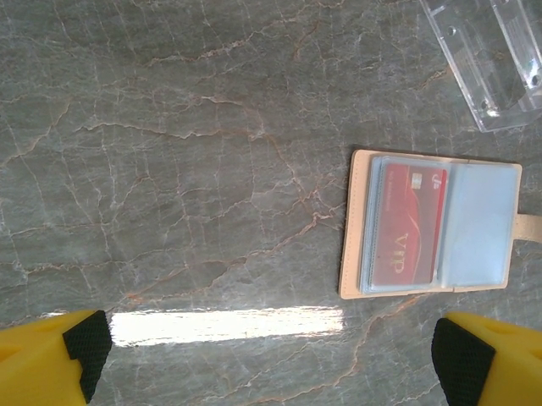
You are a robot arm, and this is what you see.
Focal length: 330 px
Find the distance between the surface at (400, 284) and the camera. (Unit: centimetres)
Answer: The depth is 24.1 centimetres.
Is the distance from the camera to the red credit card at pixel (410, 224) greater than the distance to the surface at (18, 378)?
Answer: Yes.
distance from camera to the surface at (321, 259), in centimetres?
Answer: Approximately 22.9 centimetres.
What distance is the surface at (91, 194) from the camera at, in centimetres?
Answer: I'd estimate 18.2 centimetres.
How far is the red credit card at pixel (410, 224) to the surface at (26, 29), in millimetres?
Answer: The distance is about 254 millimetres.
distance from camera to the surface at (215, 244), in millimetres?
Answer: 206 millimetres, roughly.
